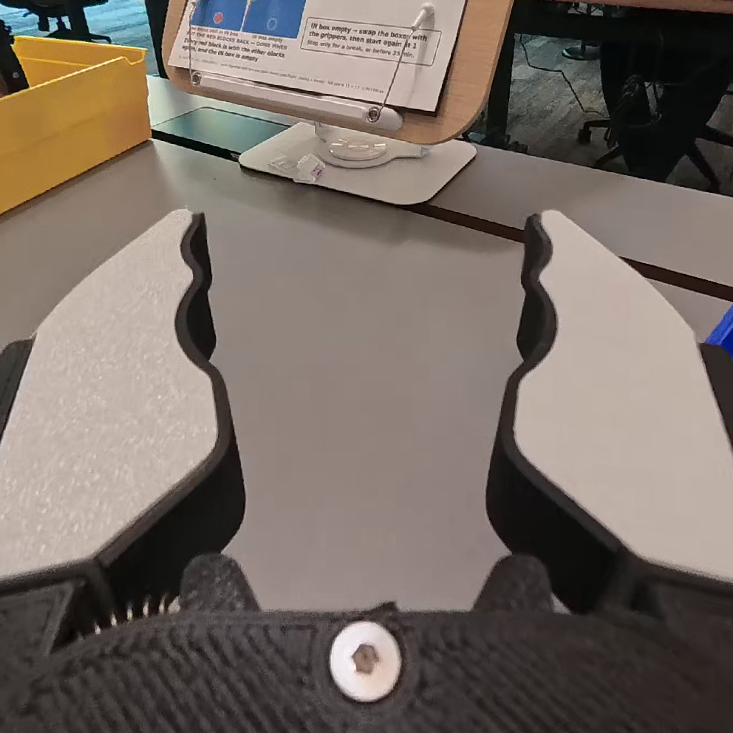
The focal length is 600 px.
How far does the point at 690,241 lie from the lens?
18.92 inches

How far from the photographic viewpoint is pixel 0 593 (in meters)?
0.07

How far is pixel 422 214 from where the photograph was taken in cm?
52.2

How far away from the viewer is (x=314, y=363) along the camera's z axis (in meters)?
0.38

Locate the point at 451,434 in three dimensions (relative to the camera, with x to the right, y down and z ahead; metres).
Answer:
(0.047, 0.032, 0.343)

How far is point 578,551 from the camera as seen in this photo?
0.236 feet

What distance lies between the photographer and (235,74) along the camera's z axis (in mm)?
494

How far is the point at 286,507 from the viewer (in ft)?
1.02

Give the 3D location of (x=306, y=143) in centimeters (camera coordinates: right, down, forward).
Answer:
(-6.8, -25.8, 63.7)

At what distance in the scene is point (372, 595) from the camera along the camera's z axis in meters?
0.28

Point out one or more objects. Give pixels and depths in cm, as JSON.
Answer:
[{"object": "yellow box", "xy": [25, 151], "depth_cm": 52.1}]

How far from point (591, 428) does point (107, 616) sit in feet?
0.20
